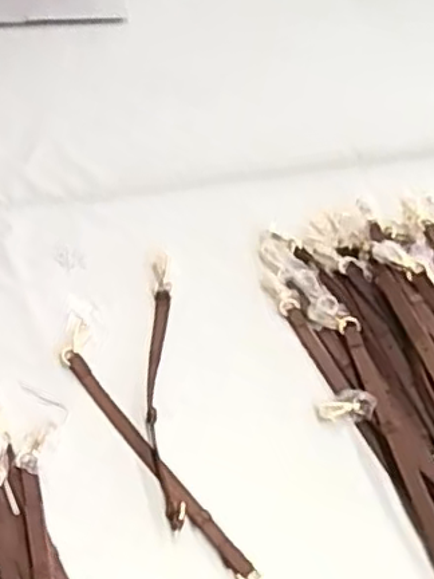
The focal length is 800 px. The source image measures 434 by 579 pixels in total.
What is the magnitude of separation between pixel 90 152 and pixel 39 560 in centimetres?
48.5

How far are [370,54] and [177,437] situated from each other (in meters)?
0.856

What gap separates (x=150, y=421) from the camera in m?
0.772

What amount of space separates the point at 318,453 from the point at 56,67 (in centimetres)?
59.6

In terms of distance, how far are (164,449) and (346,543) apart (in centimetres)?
19.2

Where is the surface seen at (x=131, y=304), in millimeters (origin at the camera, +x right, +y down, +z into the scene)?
(-92, 17, 861)

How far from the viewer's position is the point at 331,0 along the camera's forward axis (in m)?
1.346

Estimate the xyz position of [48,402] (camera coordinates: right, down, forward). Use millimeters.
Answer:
(-165, 111, 769)

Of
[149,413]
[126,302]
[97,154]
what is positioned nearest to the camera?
[149,413]

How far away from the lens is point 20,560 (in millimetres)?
666

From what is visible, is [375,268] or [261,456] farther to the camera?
[375,268]

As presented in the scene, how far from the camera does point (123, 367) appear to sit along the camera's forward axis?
0.806 m

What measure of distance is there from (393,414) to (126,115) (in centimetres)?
47.0

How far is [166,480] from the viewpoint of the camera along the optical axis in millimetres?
738

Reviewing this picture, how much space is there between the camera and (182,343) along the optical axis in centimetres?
83.8

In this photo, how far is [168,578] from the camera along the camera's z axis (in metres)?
0.690

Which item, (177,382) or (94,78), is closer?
(177,382)

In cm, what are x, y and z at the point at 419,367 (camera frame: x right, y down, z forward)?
(20.4, 8.0, 81.8)

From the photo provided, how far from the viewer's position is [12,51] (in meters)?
1.063

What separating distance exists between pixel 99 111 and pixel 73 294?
0.250 metres

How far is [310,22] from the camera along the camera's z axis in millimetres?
1389

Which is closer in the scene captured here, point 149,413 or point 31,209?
point 149,413

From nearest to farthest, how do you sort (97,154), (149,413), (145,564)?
1. (145,564)
2. (149,413)
3. (97,154)
